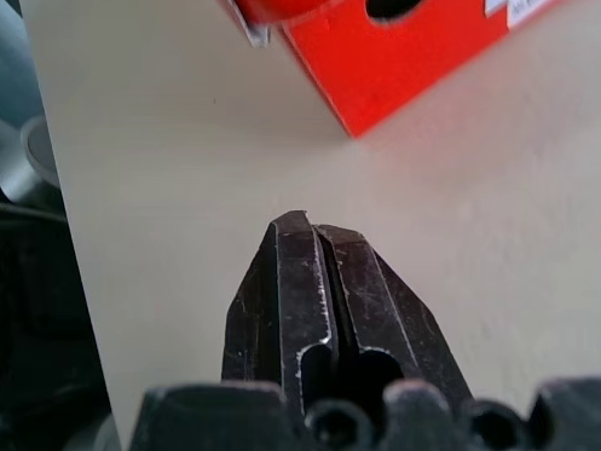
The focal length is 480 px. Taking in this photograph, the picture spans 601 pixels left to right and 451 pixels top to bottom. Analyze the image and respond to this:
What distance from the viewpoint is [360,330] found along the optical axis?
0.07m

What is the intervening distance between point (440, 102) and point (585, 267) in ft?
0.18

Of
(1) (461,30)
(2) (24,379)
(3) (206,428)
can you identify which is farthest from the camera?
(2) (24,379)

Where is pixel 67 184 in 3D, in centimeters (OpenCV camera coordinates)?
(-8.7, -1.5, 17.3)

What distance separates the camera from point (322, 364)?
0.06 metres

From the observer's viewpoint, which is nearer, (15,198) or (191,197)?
(191,197)

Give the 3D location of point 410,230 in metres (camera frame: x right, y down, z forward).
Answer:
(0.028, 0.001, 0.122)

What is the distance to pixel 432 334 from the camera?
0.220 ft

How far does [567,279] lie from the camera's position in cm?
10.7

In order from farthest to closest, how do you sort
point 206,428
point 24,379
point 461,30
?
1. point 24,379
2. point 461,30
3. point 206,428

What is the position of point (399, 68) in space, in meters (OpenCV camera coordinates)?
(0.025, -0.040, 0.122)

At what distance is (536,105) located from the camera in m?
0.12

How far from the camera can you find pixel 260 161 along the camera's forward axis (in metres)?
0.14

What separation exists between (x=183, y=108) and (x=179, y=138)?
0.037ft

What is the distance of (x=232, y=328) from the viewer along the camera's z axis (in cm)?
6.9

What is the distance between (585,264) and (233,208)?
0.297 feet

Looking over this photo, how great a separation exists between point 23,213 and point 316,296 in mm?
321

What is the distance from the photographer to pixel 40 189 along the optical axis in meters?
0.33

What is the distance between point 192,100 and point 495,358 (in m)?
0.12

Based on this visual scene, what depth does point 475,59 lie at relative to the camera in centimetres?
12.8

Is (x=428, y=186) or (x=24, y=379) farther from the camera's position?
(x=24, y=379)
